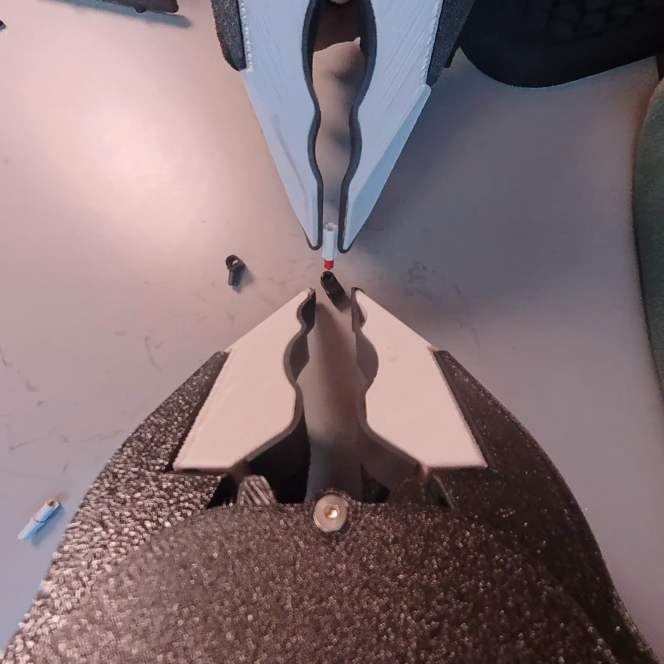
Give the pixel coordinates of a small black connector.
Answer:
[332,291]

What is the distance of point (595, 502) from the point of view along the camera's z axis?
13.9cm

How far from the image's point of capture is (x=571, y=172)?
173 mm

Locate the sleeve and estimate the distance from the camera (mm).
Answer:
[329, 240], 129 mm

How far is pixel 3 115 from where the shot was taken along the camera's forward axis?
0.578 feet

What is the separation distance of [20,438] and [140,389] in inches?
2.20

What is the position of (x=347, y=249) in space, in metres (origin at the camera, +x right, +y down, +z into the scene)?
(0.007, -0.037, 0.131)

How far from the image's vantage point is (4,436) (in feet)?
0.47

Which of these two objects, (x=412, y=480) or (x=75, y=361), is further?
(x=75, y=361)

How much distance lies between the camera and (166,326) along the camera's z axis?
0.15m

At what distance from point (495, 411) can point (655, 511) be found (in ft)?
0.47

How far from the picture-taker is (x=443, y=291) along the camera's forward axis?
0.16 metres

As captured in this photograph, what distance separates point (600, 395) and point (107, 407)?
245 mm

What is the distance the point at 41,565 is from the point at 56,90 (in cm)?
25.4

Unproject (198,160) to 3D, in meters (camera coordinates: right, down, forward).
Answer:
(-0.077, -0.100, 0.173)

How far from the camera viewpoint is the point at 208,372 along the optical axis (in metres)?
0.09

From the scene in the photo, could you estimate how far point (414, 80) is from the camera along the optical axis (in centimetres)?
9.6

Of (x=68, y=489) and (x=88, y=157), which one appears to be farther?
(x=88, y=157)

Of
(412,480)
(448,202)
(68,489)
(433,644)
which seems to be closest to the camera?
(433,644)
